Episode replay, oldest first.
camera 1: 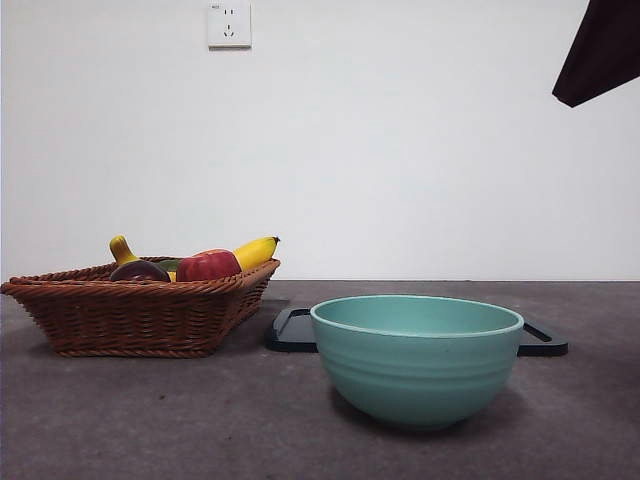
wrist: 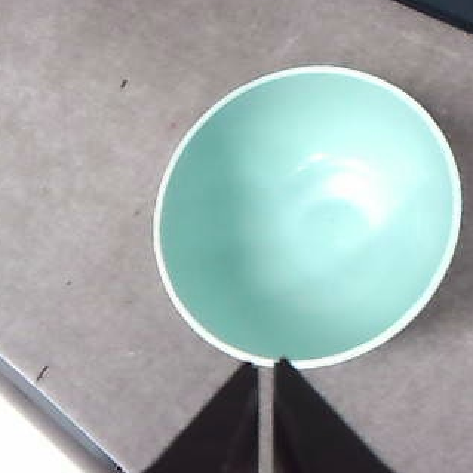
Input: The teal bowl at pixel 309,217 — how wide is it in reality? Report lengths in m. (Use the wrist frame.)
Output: About 0.116 m across.
